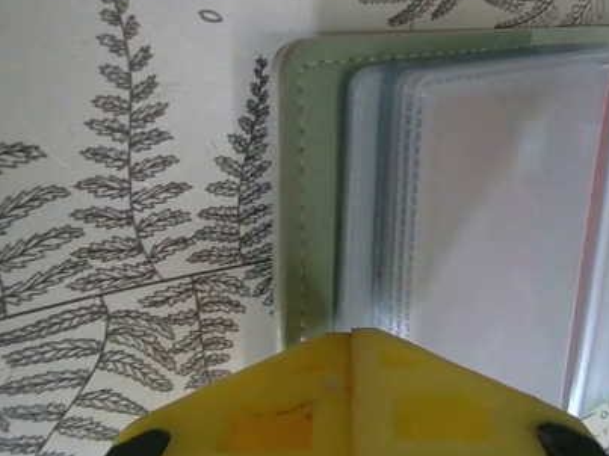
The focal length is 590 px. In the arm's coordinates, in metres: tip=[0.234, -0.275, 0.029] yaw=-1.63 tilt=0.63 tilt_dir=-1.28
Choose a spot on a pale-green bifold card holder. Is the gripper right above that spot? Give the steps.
Pale-green bifold card holder: pixel (520, 201)
Spot straight below the gripper: (326, 338)
Offset right in the picture ≈ 0.041 m
Offset up in the picture ≈ 0.017 m
Picture right, in the arm's axes = (cos(yaw), sin(yaw)) = (cos(-1.63), sin(-1.63)) = (-0.059, -0.998)
Picture up, in the arm's axes = (-sin(yaw), cos(yaw)) = (0.998, -0.059)
Move = offset right * picture right + offset up * picture up = 0.041 * (-0.059, -0.998) + 0.017 * (0.998, -0.059) = (0.015, -0.042) m
New position = tip + move = (0.234, -0.275) + (0.015, -0.042) = (0.249, -0.317) m
Length of the move = sqrt(0.015^2 + (-0.042)^2) = 0.045 m
Lined up (within 0.02 m)? 0.045 >= 0.02, so no
